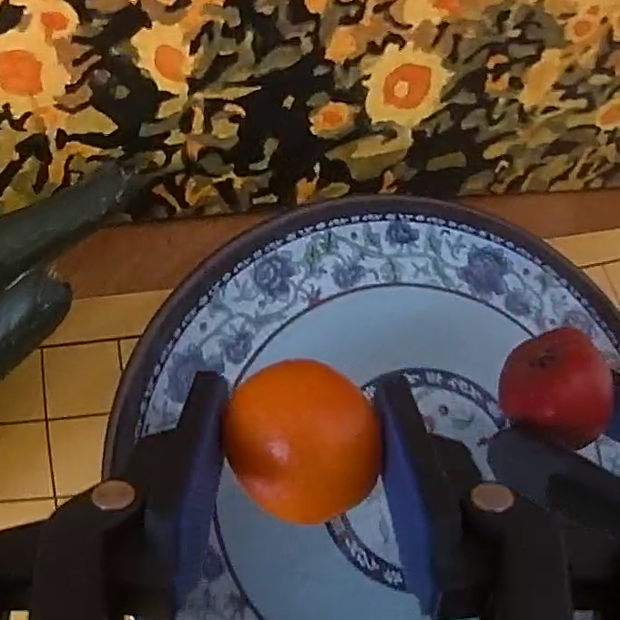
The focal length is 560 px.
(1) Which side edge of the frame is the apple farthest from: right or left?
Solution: Left.
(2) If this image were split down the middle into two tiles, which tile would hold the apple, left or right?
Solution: Right.
